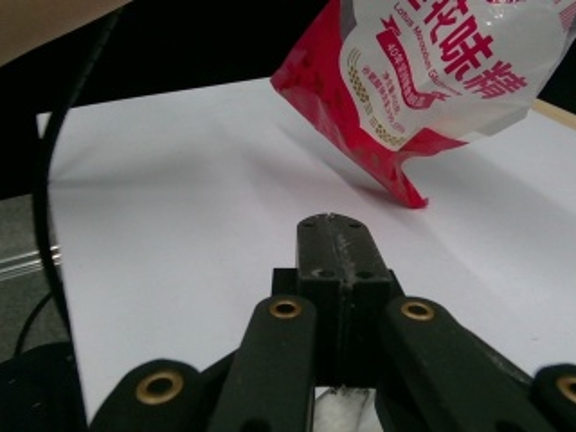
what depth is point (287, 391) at I'd estimate 5.2 cm.
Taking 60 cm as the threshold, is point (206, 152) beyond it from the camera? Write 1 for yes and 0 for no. 0
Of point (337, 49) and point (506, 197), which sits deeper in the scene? Point (506, 197), I'd say.
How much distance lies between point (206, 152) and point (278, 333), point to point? Around 31.6 cm.
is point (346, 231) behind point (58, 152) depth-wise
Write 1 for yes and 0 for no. 0
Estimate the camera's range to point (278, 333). 6.4 cm from the camera.
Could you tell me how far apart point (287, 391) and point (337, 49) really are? About 24.3 cm, straight-line.
